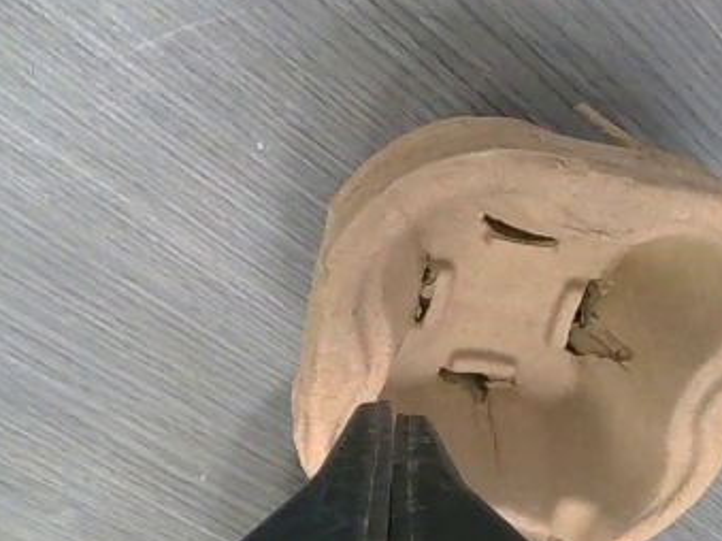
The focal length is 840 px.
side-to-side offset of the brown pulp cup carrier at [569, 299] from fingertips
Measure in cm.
Right 4.4 cm.
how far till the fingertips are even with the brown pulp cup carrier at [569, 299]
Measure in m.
0.060 m.
